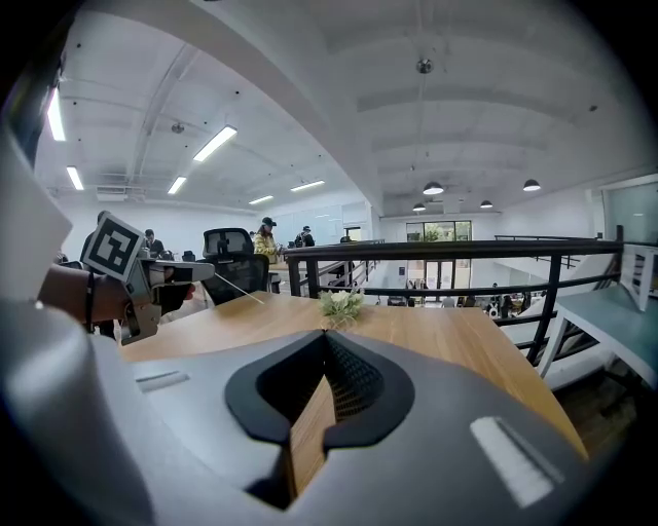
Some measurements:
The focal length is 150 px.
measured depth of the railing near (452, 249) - 0.58 m.
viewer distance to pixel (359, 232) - 5.45 m.
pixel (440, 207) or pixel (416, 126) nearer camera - Pixel (416, 126).
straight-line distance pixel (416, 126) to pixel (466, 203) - 4.53 m.
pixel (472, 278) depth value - 5.93 m.
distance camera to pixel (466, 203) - 5.08 m.
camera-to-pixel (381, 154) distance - 3.95 m.
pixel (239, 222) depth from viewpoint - 6.14 m.
